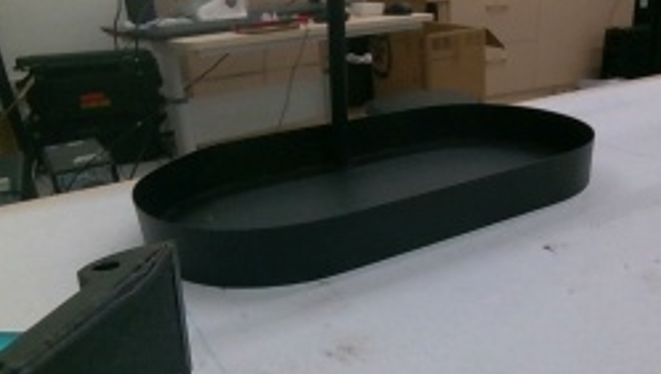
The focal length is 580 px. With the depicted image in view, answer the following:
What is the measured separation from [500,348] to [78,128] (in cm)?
272.2

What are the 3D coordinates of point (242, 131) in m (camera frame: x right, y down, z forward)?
(-0.290, -0.185, 2.038)

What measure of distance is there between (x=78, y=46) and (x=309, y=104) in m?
1.333

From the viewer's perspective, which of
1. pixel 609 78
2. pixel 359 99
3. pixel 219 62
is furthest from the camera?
pixel 609 78

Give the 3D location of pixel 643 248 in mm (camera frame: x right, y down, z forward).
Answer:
(158, 30, 273)

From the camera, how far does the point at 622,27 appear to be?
3.085m

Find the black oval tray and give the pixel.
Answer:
[370,202]

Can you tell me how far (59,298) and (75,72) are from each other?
8.322 feet

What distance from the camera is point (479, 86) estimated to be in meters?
2.423

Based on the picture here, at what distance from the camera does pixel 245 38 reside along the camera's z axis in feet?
4.850

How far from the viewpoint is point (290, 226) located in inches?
10.38

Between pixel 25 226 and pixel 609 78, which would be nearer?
pixel 25 226

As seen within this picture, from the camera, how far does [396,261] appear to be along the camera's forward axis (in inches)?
11.17

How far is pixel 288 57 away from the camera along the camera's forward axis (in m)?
2.024

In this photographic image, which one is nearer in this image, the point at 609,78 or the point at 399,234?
the point at 399,234

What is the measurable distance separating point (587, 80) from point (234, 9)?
2.319m

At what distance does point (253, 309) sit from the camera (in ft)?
0.835

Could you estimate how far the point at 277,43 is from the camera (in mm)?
1529
